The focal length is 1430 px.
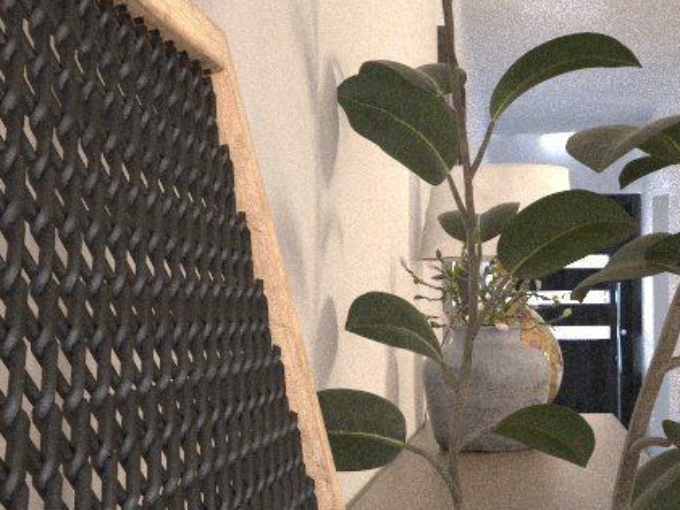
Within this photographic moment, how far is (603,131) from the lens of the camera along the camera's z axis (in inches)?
49.6

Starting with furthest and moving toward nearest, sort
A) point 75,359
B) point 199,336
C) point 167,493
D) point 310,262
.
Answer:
point 310,262
point 199,336
point 167,493
point 75,359

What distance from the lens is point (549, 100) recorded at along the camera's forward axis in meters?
8.93

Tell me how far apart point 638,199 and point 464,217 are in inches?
350

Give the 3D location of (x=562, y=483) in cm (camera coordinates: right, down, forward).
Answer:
(33, 34, 210)

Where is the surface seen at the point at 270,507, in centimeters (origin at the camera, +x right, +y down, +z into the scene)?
(-4, 13, 72)

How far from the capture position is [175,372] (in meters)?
0.63

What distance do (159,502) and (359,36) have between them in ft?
5.88

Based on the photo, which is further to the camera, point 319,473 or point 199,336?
point 319,473

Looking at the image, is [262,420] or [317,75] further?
[317,75]

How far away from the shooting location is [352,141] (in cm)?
216

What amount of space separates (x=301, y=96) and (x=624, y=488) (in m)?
0.69

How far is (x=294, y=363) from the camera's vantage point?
0.87 meters

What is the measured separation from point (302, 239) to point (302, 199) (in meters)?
0.05

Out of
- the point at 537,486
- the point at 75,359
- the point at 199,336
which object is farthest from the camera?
the point at 537,486

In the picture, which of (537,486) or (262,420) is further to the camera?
(537,486)

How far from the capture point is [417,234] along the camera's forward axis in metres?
3.37

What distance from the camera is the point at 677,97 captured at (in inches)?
305

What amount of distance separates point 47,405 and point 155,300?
0.59ft

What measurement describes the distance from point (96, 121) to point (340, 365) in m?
1.36

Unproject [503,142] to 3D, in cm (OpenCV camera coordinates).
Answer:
(120, -82, 1059)

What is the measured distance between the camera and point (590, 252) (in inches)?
70.3

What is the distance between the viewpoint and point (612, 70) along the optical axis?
7.80m
